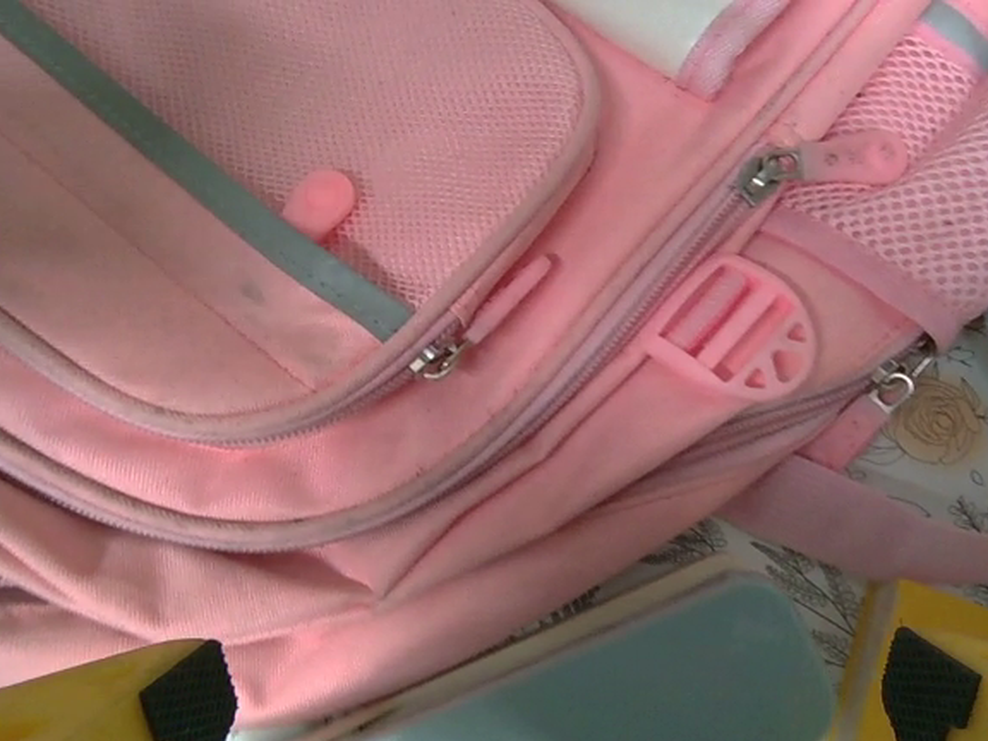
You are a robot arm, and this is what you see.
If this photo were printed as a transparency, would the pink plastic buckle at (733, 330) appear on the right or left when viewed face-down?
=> left
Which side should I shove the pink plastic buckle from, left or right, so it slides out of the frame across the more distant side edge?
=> right
